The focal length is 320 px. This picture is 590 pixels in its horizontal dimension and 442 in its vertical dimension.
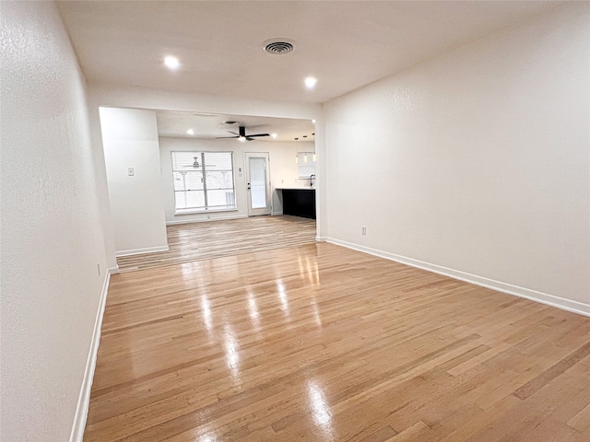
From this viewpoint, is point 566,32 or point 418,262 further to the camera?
point 418,262

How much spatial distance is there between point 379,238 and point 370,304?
5.75 ft

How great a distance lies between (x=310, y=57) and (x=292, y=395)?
9.84 feet

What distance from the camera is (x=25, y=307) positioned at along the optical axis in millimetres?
971

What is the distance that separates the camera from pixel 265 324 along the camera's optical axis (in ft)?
8.18

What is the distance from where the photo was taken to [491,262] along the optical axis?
3100 millimetres

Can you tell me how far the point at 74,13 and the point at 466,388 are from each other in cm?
346

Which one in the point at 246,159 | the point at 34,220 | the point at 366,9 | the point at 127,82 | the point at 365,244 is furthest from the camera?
the point at 246,159

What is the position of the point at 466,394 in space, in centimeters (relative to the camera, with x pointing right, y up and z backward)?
(87, -89, -164)

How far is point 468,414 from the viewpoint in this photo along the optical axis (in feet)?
4.94

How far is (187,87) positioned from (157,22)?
167 centimetres

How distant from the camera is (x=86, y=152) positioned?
3.01m

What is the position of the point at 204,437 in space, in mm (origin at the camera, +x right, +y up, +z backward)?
(-398, -952, -1412)

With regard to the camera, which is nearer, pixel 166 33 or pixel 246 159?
pixel 166 33

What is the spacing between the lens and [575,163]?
245 centimetres

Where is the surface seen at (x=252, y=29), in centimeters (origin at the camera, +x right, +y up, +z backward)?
(-35, 156, -262)

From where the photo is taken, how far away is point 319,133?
17.3 feet

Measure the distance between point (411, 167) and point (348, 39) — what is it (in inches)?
64.5

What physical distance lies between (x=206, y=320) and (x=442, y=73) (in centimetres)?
331

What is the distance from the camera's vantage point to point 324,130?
524 cm

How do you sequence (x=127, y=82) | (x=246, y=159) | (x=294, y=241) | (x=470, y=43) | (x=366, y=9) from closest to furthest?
1. (x=366, y=9)
2. (x=470, y=43)
3. (x=127, y=82)
4. (x=294, y=241)
5. (x=246, y=159)

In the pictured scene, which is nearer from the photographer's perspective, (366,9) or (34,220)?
(34,220)

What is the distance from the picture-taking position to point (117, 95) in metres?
3.89
